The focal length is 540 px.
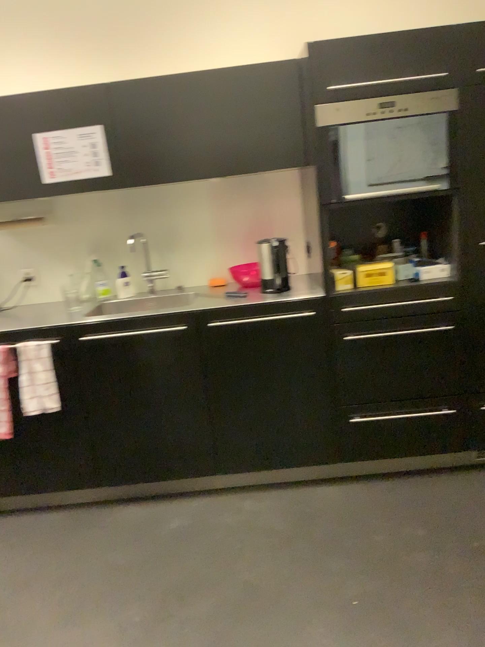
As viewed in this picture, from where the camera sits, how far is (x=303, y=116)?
213 cm

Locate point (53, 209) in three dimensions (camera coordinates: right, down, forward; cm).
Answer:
(-97, -55, 276)

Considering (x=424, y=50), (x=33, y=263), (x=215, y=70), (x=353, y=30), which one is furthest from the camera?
(x=33, y=263)

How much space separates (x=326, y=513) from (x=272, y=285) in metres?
1.00

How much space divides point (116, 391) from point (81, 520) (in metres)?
0.60

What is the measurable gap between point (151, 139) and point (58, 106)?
1.38 feet

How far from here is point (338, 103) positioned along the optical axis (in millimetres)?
2113

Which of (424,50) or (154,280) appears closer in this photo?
(424,50)

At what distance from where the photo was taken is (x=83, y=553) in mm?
2188

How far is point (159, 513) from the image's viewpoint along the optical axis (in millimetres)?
2416

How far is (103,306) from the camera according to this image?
8.26ft

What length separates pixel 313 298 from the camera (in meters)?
2.30

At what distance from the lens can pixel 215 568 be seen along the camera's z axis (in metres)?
2.01

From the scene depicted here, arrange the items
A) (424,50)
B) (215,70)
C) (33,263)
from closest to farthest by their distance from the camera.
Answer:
(424,50) → (215,70) → (33,263)

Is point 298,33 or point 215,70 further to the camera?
point 298,33

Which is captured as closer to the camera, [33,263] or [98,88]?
[98,88]

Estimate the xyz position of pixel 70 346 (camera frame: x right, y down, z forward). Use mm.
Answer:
(-737, 129, 2328)

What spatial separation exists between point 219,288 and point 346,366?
826 millimetres

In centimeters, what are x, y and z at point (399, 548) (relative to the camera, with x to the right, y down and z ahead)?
(59, 87, 201)

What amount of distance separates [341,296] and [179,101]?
110 cm

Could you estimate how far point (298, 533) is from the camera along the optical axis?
2168mm

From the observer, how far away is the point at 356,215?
2.71 meters

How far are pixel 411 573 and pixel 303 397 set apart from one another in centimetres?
81
